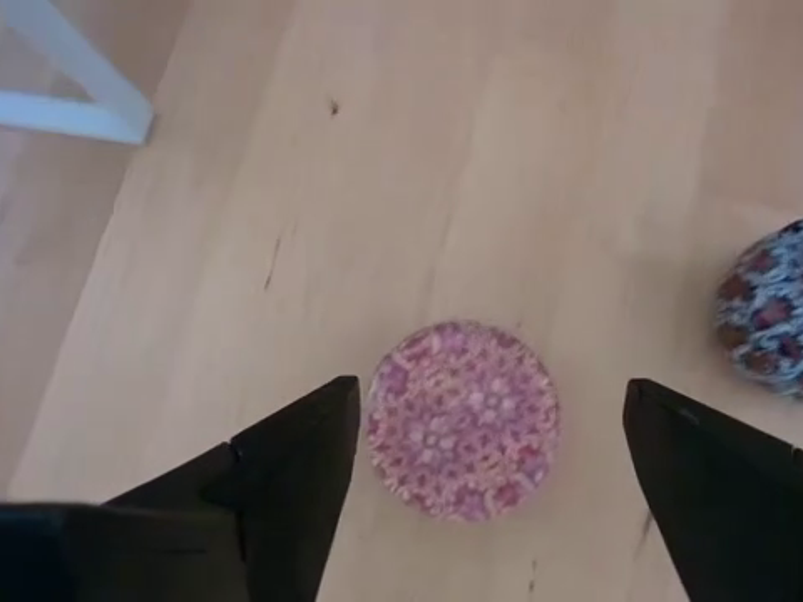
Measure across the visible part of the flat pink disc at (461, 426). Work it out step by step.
Physical size ≈ 6.2 cm
Endpoints: (451, 517), (473, 321)
Apparent size = √((473 - 451)² + (517 - 321)²) = 197 px
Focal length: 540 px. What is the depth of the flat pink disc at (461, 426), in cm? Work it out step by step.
Distance = focal length · physical size / apparent size = 540 · 6.2 / 197 = 17.0 cm
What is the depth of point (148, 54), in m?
0.244
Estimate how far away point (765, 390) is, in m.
0.206
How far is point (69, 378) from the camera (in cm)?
21.6
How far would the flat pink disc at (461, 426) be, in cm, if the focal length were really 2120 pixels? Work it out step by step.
Distance = focal length · physical size / apparent size = 2120 · 6.2 / 197 = 66.7 cm
